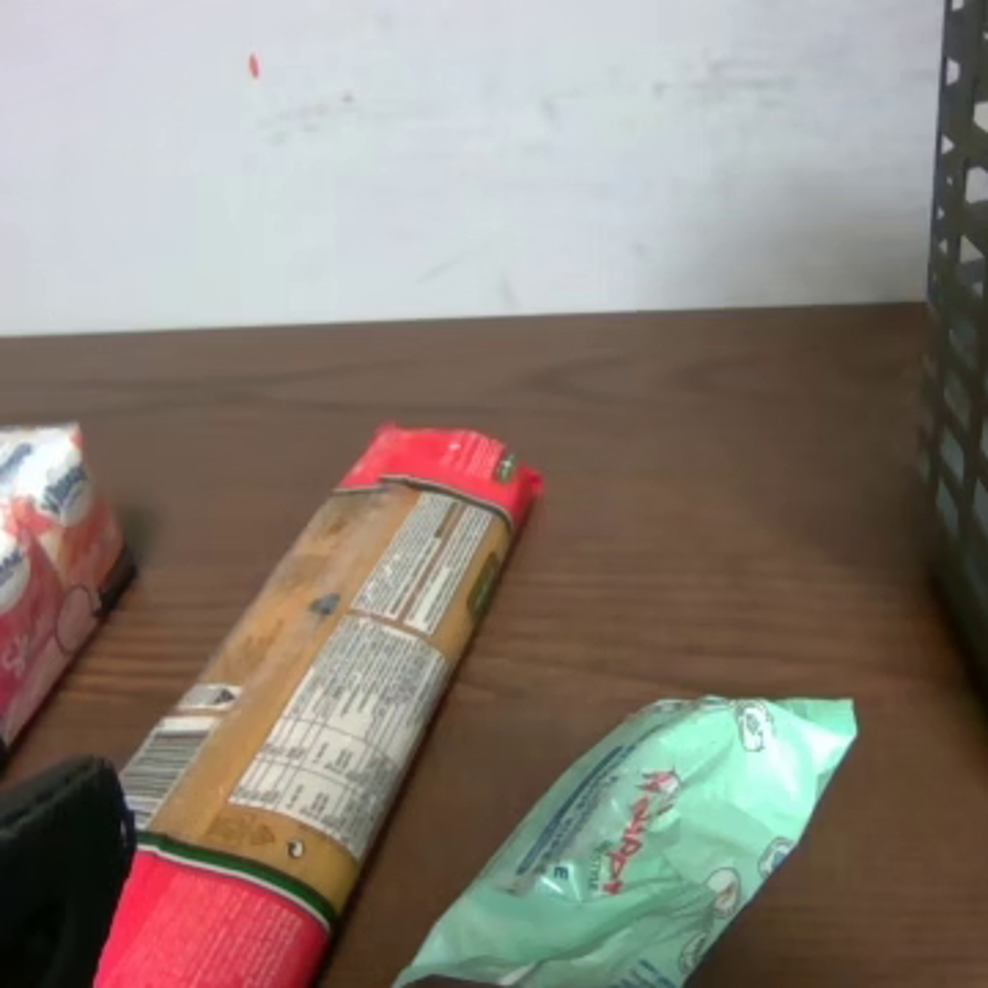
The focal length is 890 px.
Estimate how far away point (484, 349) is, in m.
0.57
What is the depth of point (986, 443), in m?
0.29
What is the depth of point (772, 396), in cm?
50.5
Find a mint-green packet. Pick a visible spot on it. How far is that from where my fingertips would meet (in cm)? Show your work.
Where the fingertips would meet: pixel (545, 811), depth ≈ 9.5 cm
Mint-green packet: pixel (654, 838), depth ≈ 22.4 cm
Forward = object depth - fingertip depth = 22.4 - 9.5 = 12.9 cm
Right of the fingertips ≈ 2.6 cm
Down from the fingertips ≈ 5.3 cm
Distance = √(forward² + right² + down²) = √(12.9² + 2.6² + 5.3²) = 14.2 cm
